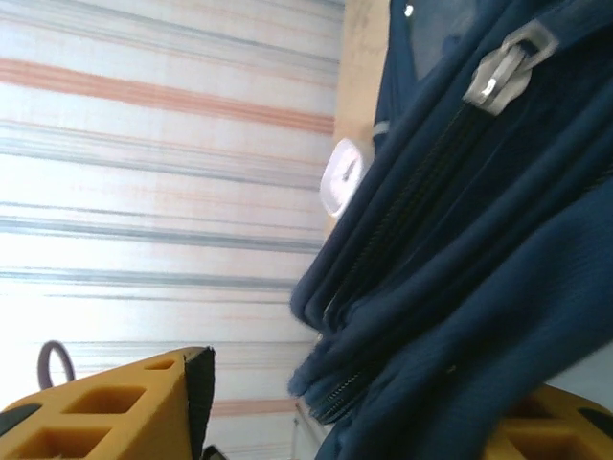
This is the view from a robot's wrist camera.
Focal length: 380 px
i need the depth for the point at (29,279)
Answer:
566 millimetres
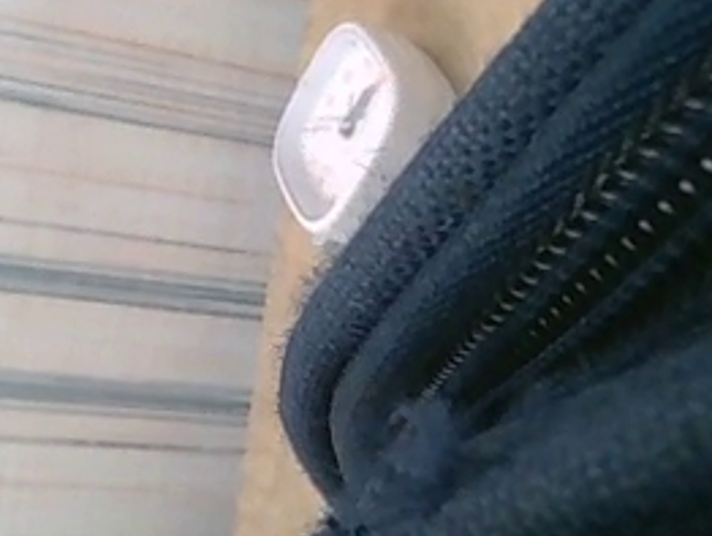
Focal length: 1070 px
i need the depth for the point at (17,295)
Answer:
660 millimetres
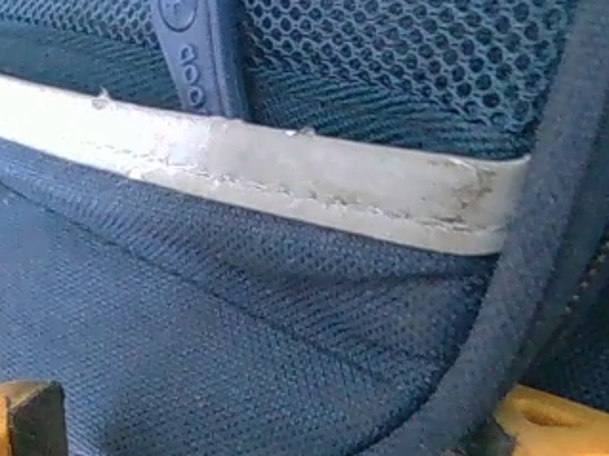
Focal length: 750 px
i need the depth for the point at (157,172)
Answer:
94 millimetres
